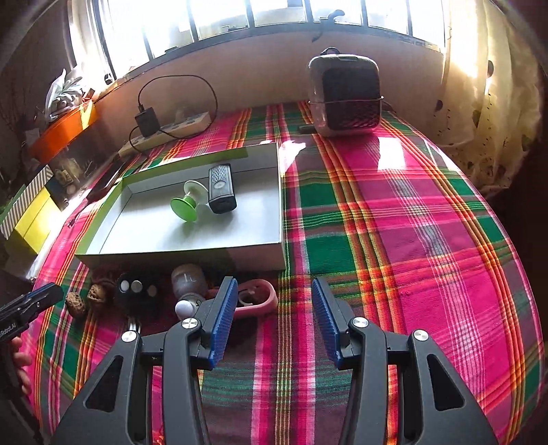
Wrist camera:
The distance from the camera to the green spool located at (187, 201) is 20 cm.
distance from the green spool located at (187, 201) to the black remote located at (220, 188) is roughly 4 cm
